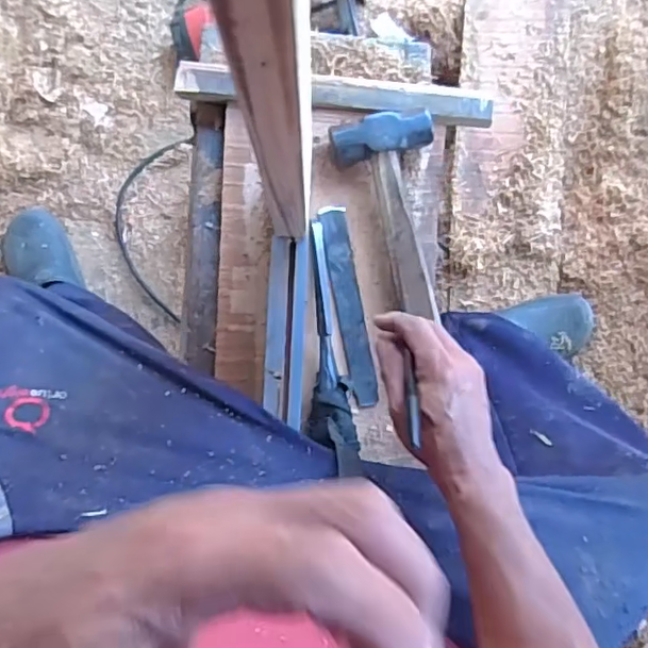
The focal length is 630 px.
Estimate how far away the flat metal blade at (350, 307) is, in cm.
65.3
